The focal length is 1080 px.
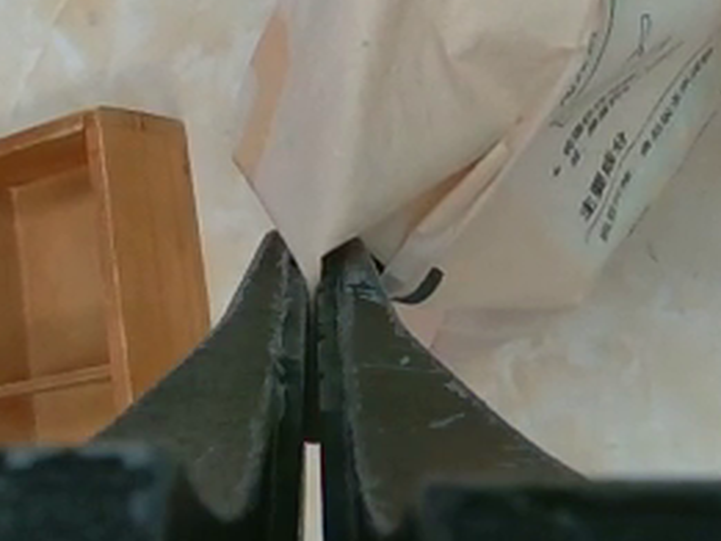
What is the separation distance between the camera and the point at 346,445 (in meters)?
0.084

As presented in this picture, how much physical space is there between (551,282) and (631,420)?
0.497 ft

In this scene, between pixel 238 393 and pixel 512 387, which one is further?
pixel 512 387

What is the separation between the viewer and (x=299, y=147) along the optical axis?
13.3cm

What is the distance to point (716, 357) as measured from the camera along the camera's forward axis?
1.024 ft

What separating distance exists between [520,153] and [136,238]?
0.780 ft

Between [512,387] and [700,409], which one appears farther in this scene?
[512,387]

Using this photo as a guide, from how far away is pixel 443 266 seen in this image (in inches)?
6.20

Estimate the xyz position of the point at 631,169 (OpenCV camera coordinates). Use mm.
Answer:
(47, -18, 191)

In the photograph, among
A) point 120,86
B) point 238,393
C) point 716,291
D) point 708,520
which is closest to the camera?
point 708,520

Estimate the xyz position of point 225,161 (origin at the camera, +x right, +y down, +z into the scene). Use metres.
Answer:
(-0.049, -0.040, 0.391)

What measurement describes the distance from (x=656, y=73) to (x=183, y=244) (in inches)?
9.35

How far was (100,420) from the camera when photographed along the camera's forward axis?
1.352 feet

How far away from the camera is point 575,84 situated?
151 millimetres

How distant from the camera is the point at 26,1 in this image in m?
0.440

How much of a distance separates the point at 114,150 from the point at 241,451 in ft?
0.965

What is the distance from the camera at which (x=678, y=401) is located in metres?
0.317

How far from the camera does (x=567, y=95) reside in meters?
0.149

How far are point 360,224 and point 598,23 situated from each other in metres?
0.045

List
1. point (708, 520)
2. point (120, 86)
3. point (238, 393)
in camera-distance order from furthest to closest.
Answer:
point (120, 86)
point (238, 393)
point (708, 520)

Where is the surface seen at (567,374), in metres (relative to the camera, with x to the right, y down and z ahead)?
(0.062, 0.030, 0.332)

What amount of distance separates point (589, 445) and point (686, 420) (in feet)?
0.096

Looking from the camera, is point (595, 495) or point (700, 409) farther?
point (700, 409)
